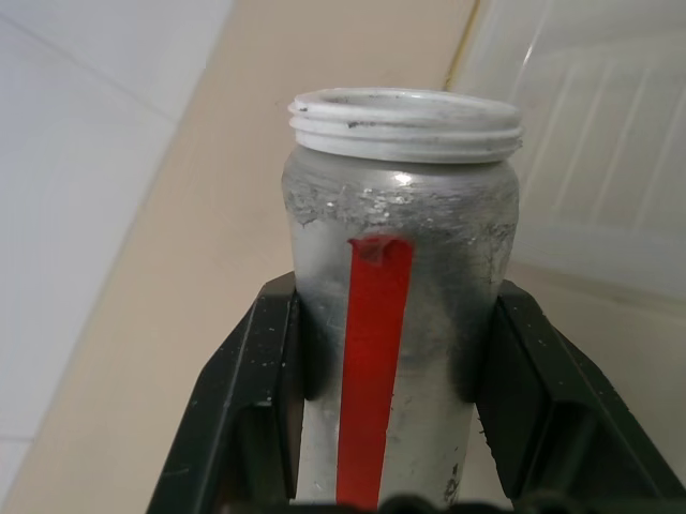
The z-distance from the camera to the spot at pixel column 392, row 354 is 70 millimetres.
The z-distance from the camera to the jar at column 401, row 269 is 64 millimetres.
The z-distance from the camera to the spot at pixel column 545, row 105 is 162 millimetres.
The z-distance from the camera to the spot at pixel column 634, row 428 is 61 millimetres.
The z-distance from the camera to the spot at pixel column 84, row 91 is 436 millimetres.
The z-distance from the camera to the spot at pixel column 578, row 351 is 68 millimetres.
